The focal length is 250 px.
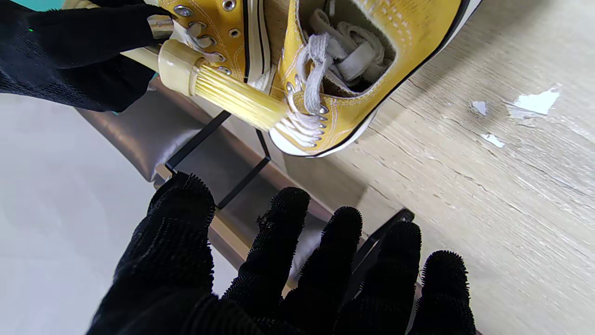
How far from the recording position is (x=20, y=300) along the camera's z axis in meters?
0.463

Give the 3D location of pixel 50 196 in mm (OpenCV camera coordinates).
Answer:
(-507, 39, 530)

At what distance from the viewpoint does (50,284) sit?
47.9cm

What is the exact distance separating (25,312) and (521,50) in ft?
2.455

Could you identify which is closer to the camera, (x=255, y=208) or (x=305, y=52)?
(x=305, y=52)

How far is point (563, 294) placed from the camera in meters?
0.198

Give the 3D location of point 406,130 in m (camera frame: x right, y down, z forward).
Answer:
(0.087, -0.035, 0.190)

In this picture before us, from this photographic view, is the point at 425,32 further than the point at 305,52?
No

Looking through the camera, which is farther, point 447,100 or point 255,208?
point 255,208

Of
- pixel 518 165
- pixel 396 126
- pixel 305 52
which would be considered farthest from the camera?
pixel 396 126

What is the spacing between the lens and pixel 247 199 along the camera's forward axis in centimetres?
55.1

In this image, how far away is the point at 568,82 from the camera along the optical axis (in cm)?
10.1

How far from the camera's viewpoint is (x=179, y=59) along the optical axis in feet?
0.528

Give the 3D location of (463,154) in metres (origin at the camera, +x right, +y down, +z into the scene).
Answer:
(0.115, -0.015, 0.168)

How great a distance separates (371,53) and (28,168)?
73.9cm

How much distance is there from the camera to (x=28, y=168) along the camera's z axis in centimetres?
54.1

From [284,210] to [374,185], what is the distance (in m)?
0.208

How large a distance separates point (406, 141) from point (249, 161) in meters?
0.432

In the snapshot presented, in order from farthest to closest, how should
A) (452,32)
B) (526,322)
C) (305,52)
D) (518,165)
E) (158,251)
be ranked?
(526,322)
(518,165)
(305,52)
(452,32)
(158,251)

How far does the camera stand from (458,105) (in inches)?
5.68

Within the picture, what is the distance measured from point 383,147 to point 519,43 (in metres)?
0.126

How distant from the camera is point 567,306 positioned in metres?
0.205
